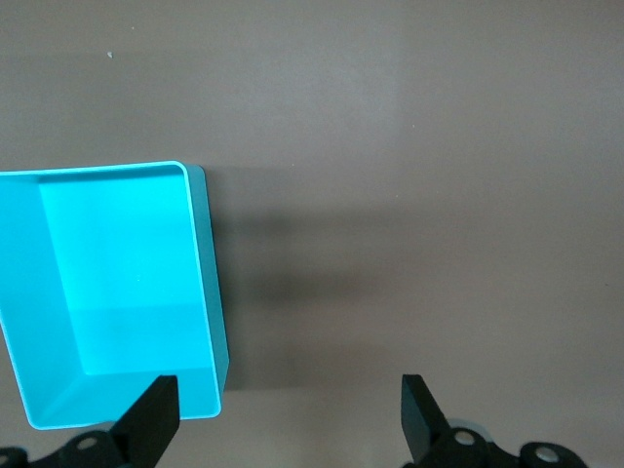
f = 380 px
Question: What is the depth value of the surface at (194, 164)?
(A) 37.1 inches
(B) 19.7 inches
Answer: B

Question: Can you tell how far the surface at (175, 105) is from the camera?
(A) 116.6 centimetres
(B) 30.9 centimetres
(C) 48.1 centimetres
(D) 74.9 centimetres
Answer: C

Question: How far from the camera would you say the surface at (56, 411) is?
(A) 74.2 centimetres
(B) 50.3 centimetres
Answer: B

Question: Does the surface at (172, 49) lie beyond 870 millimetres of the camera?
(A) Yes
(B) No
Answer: B

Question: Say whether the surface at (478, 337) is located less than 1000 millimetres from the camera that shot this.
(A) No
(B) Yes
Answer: B

